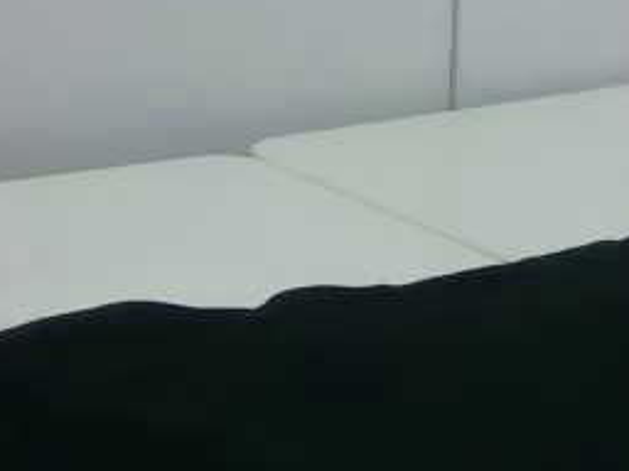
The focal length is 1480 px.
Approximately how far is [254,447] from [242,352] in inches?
3.29

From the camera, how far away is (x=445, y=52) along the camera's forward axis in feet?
3.36

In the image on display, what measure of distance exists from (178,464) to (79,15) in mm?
470

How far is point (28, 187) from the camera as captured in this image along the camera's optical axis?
0.82 m

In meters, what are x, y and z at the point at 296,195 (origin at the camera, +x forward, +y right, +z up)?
(0.807, -0.010, 0.022)

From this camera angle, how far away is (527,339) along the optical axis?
0.59m

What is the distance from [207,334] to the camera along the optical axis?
0.58m

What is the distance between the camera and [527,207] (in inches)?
30.80

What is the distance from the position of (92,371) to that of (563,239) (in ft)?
0.92

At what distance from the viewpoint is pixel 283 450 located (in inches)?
19.26

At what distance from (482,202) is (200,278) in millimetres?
192

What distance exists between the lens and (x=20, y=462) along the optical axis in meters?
0.47

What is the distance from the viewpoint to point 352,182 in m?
0.83

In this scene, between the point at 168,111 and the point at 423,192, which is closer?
the point at 423,192

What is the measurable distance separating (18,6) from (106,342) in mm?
357

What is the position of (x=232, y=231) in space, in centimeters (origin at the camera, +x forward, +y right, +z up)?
(74.0, -4.1, 0.2)

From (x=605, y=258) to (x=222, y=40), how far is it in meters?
0.34

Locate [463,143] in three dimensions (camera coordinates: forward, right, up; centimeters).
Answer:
(92.4, 9.3, 5.7)

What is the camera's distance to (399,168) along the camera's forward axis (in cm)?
86.1
